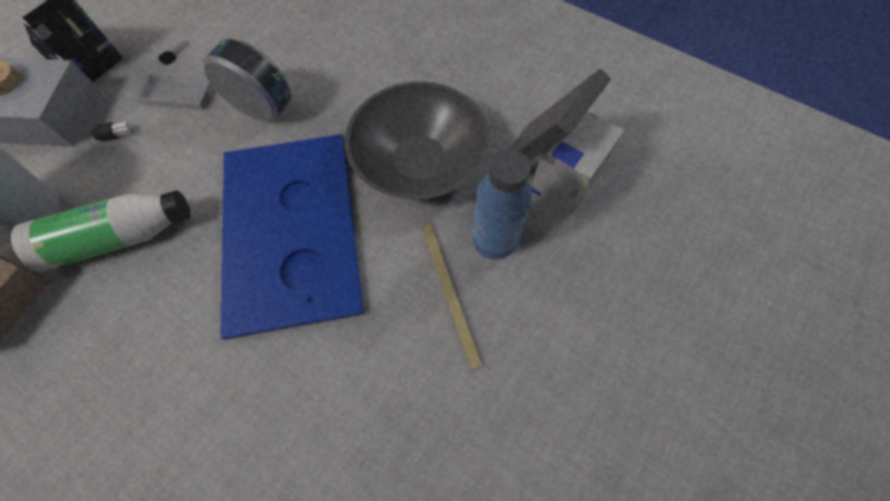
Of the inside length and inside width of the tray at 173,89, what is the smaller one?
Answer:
0.033 meters.
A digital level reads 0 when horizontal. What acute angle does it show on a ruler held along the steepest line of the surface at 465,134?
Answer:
39°.
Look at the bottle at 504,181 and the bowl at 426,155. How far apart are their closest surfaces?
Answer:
0.028 meters.
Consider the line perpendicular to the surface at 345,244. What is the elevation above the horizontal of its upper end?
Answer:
90°.
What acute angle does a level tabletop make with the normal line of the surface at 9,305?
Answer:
10°.
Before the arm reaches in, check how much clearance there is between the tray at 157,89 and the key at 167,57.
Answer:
0.025 meters.
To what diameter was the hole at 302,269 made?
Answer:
0.043 meters.
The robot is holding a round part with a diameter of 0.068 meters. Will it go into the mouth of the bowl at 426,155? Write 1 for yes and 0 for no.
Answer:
1
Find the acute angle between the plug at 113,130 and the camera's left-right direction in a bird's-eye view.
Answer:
14°.
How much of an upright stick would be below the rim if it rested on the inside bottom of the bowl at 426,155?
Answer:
0.034 meters.
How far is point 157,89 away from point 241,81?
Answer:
0.160 meters.
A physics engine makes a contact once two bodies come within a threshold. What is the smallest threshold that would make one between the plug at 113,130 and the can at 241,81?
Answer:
0.108 meters.
